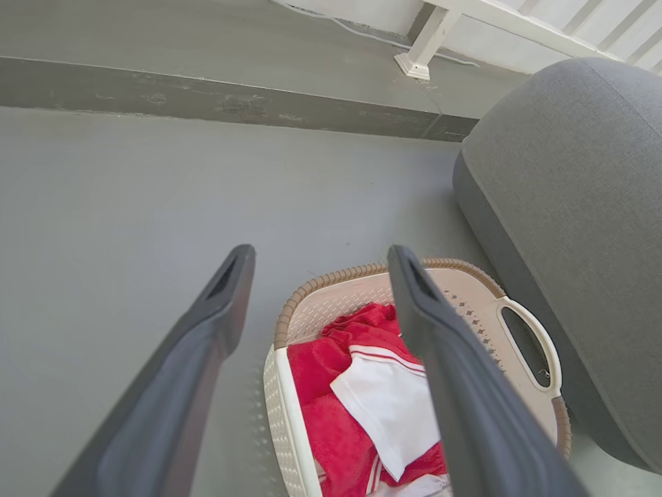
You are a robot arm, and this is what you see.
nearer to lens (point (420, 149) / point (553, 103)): point (553, 103)
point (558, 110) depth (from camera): 19 inches
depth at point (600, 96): 17 inches
